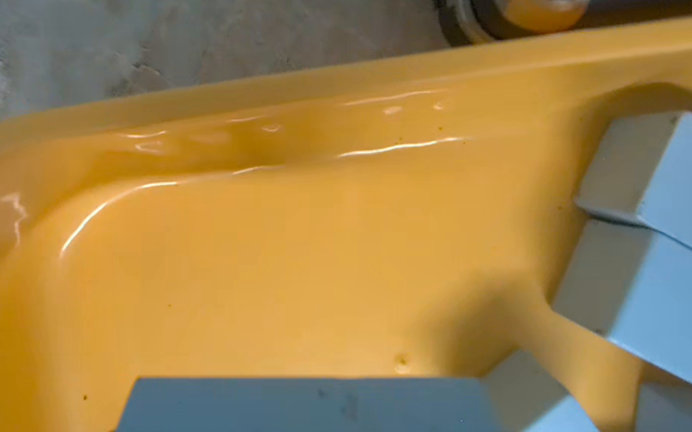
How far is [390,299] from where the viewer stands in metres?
0.167

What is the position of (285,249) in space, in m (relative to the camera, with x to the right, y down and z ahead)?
(-0.020, 0.009, 0.160)

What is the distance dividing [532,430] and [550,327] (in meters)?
0.039

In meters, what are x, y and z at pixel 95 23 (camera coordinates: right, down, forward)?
(-0.080, -0.057, 0.150)

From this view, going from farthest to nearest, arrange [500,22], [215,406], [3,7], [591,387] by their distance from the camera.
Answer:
1. [591,387]
2. [3,7]
3. [500,22]
4. [215,406]

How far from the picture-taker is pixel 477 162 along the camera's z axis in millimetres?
162

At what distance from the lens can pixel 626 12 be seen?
0.341ft

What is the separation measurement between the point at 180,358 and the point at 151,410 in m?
0.079

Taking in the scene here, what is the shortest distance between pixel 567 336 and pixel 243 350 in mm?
104

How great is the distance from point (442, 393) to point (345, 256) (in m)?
0.074

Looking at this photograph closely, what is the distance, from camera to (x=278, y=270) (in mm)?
161

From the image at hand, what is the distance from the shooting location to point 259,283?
6.33 inches

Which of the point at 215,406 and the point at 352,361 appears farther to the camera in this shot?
the point at 352,361

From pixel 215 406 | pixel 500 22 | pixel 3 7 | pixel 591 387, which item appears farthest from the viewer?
pixel 591 387

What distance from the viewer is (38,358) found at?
15.2 centimetres

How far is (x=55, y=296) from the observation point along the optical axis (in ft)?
0.502

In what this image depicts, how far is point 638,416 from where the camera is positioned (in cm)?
17.9

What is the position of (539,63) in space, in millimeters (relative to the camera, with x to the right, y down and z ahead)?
(37, -28, 99)

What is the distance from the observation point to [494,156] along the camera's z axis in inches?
6.41

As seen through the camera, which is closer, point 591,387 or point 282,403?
point 282,403

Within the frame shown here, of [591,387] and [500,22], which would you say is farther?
[591,387]

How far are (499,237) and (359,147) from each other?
53mm

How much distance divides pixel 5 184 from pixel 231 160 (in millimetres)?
59
